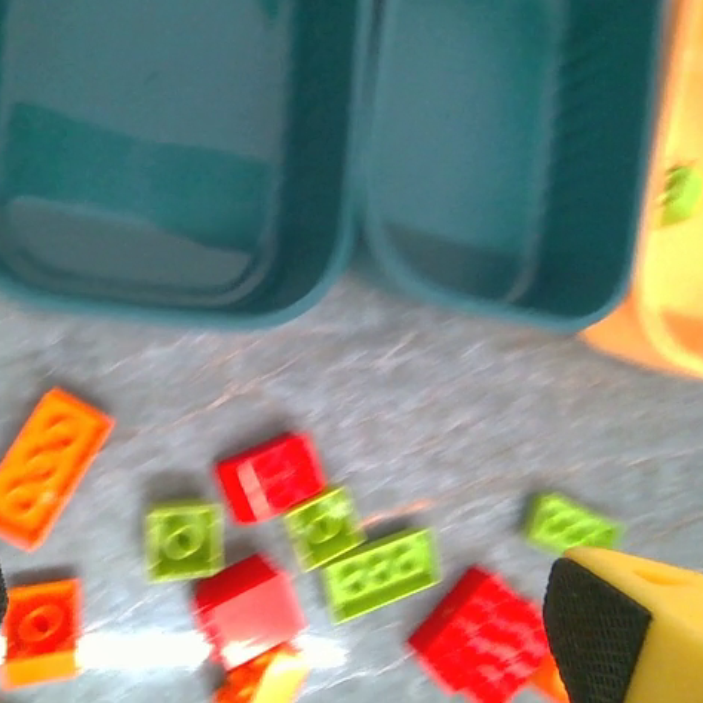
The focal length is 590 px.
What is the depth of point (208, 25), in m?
0.29
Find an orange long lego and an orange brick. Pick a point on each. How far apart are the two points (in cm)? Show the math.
Orange long lego: at (31, 485), depth ≈ 25.8 cm
Orange brick: at (42, 622), depth ≈ 25.2 cm
Difference across the image ≈ 5.9 cm
Depth difference = 25.8 - 25.2 = 0.6 cm
Straight-line distance = sqrt(difference across the image^2 + depth difference^2) = sqrt(5.9^2 + 0.6^2) = 5.9 cm
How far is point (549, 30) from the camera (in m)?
0.36
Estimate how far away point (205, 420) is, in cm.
29.3
